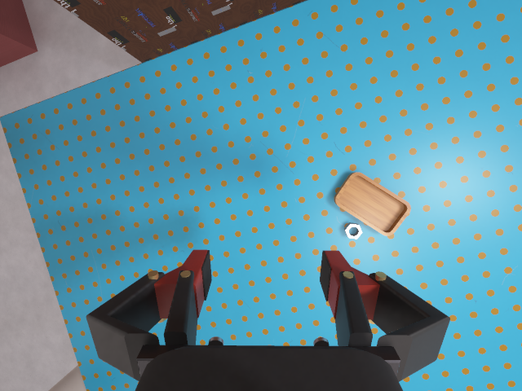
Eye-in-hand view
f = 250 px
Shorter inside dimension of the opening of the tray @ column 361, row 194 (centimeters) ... 3.6
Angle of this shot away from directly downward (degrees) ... 10
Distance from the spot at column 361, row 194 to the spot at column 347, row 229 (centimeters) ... 4.2
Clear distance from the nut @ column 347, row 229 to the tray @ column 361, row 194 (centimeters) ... 0.5
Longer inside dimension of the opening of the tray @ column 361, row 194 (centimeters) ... 6.5
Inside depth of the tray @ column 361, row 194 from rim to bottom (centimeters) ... 0.8
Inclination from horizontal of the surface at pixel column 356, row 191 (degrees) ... 0
